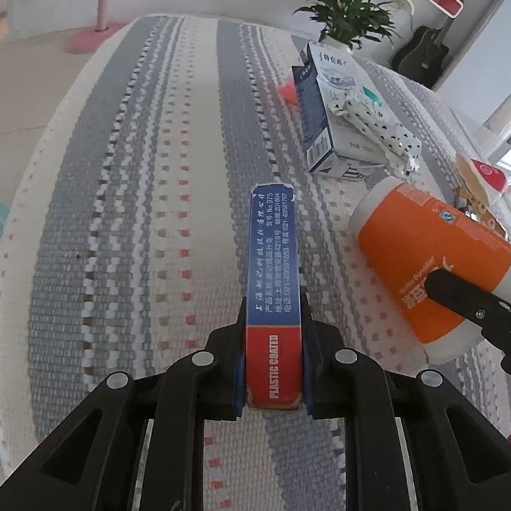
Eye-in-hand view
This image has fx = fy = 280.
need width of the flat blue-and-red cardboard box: For the flat blue-and-red cardboard box, the width is 19 mm.
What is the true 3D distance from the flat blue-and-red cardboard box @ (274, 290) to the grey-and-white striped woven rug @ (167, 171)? Between the flat blue-and-red cardboard box and the grey-and-white striped woven rug, the distance is 113 mm.
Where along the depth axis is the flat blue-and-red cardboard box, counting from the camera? The distance from the camera to the flat blue-and-red cardboard box comes out to 96 mm.
